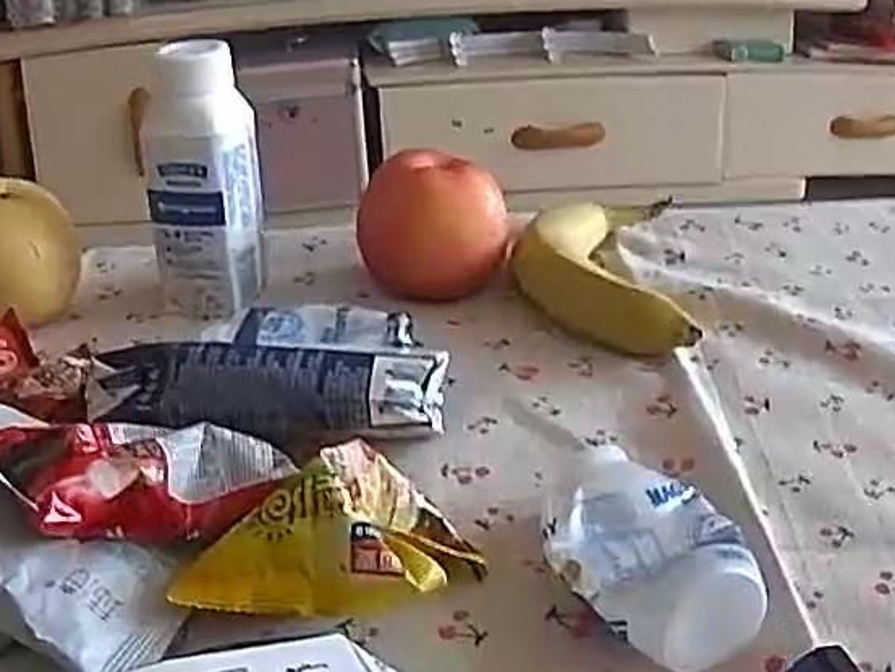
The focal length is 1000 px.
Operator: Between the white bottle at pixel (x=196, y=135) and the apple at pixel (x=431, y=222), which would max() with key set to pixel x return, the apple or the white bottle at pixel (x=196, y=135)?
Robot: The apple.
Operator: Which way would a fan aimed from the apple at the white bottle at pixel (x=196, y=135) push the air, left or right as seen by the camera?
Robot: Left.
